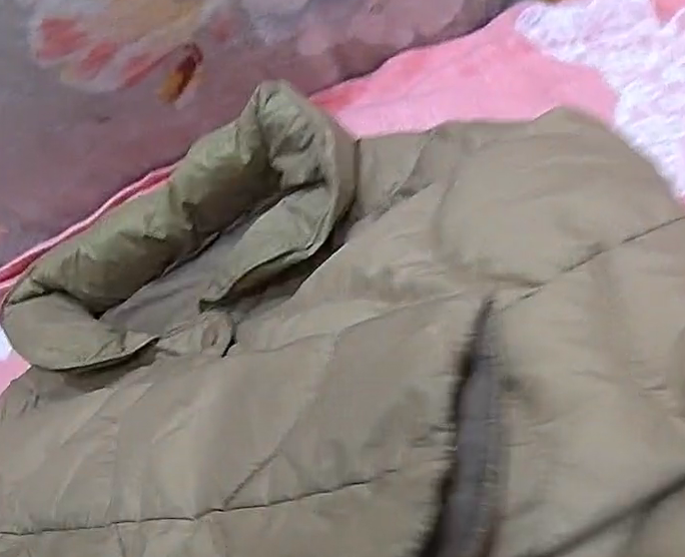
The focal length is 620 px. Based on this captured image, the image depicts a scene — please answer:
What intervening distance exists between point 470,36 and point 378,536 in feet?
1.484

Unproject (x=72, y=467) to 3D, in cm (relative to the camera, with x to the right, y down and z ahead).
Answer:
(-10.0, 6.4, 20.4)

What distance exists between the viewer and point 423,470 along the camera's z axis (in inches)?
5.37

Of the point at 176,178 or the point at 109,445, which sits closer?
the point at 109,445

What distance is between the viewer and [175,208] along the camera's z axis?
350 mm

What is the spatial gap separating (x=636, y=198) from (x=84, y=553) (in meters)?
0.220

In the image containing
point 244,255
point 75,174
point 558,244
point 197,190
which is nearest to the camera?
point 558,244

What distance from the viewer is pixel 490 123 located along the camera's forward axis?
30.4 centimetres

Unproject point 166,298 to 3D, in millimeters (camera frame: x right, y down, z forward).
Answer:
(-103, 8, 357)

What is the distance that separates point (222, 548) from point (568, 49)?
40.4cm

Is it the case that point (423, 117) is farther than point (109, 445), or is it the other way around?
point (423, 117)

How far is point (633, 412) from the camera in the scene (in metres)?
0.148

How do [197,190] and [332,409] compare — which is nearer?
[332,409]

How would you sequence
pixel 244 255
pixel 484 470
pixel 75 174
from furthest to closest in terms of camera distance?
pixel 75 174, pixel 244 255, pixel 484 470

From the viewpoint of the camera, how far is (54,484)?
201mm

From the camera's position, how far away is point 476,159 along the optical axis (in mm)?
250

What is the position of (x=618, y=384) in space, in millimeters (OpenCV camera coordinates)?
(74, 26, 154)

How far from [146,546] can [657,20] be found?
0.454 m

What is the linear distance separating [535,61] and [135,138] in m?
0.316

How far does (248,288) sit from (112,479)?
135 millimetres

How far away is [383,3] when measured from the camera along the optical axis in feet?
1.498

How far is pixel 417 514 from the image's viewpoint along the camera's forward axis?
13.0 centimetres

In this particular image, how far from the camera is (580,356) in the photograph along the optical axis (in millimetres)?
163
